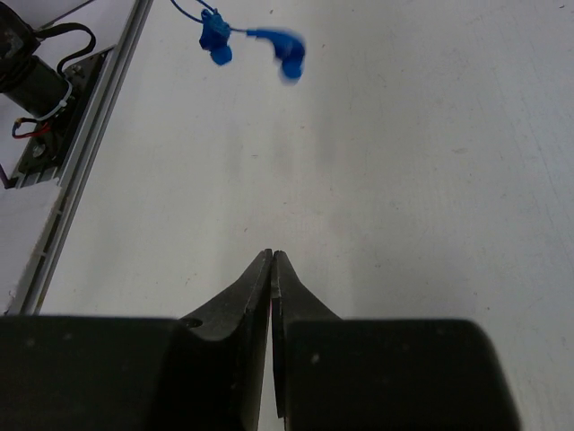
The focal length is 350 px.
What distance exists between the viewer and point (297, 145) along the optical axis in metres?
0.276

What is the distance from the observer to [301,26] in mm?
348

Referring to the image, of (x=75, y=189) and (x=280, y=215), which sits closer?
(x=280, y=215)

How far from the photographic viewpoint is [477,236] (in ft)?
0.624

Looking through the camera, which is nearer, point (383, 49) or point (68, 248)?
point (383, 49)

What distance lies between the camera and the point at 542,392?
150 mm

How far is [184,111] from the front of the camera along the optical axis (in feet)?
1.184

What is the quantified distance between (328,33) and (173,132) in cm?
17.7

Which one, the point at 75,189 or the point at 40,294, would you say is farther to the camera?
the point at 75,189

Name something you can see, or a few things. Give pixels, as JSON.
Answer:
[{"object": "blue plug", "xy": [215, 44]}]

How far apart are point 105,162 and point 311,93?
0.775 feet

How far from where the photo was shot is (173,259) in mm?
271

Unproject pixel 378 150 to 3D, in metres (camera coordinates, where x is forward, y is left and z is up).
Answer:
(0.243, -0.063, 0.049)

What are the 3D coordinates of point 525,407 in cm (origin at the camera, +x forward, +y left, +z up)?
(15.0, -10.3, -8.0)

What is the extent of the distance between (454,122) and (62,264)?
1.147ft

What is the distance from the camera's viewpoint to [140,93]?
0.417m

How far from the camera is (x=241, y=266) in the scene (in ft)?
0.797

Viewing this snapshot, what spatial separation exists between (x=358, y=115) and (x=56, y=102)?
1.287 feet
